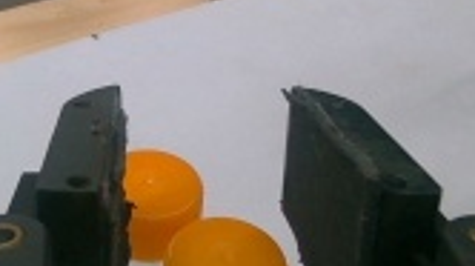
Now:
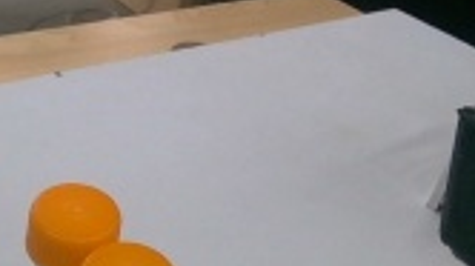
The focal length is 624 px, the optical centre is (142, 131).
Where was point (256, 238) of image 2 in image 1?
hidden
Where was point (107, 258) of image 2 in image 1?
[197, 239]
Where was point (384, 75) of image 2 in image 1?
[443, 5]
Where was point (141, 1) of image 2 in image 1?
out of view
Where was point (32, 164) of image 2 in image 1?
hidden
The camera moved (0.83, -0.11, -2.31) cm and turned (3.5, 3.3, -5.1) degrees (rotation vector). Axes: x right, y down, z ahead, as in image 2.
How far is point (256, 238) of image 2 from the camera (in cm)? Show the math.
In image 1: hidden, so can't triangulate
Depth by eye ≈ 32.3 cm
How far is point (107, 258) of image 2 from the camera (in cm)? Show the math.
In image 1: (197, 239)
Lens distortion: small
With the camera's turn undone = (197, 239) rotated by (-3.5, -3.3, 5.1) degrees = (150, 281)
Shift in x = 150 - 107 = 43 px
Pixels from centre = 150 - 142 = 8 px
Depth = (focal length × move right - pixels from centre × move ahead) / shift = (624 × 0.83 - 8 × (-2.31)) / 43 = (517.92 - (-18.48)) / 43 = 536.4 / 43 = 12.5 cm
